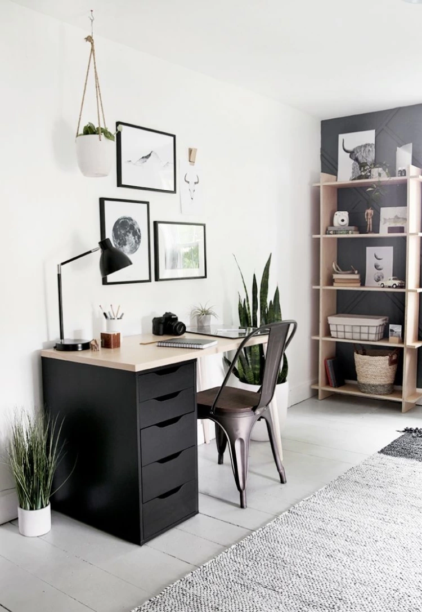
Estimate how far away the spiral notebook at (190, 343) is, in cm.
277.3
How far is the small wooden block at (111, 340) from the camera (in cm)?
277.1
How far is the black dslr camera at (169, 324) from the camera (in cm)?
319.1
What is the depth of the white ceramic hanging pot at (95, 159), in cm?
272.9
